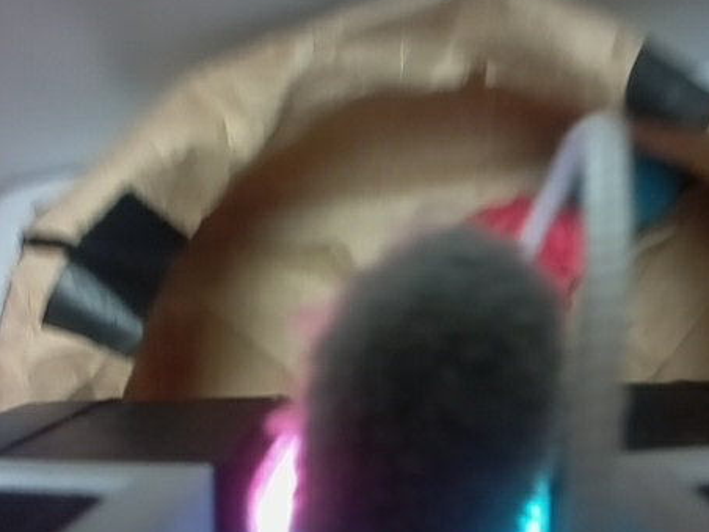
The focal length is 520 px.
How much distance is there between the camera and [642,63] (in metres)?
0.134

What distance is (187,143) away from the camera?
0.412 ft

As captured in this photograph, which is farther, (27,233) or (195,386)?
(195,386)

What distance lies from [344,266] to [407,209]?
0.114 ft

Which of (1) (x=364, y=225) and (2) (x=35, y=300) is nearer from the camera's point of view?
(2) (x=35, y=300)

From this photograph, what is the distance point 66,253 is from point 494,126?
0.501 ft

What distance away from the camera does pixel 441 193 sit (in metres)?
0.210

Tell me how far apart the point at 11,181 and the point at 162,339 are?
0.335ft

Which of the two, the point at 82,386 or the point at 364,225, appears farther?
the point at 364,225

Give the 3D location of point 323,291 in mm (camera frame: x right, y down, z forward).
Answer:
(-13, 10, 215)

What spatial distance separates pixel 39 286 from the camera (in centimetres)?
12.0

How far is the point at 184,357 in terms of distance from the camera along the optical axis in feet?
0.723

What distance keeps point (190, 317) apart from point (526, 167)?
0.152 metres

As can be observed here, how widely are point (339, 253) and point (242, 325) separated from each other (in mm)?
51

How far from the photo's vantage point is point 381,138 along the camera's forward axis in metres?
0.198

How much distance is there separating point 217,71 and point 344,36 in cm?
3.5

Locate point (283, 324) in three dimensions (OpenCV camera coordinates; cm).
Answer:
(-3.0, 2.4, 21.7)

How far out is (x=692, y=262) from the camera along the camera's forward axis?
194mm

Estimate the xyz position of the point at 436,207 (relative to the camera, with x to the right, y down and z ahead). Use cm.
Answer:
(3.3, -2.4, 21.0)

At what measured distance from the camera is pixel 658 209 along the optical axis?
6.98 inches

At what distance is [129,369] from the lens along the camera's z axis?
131 mm
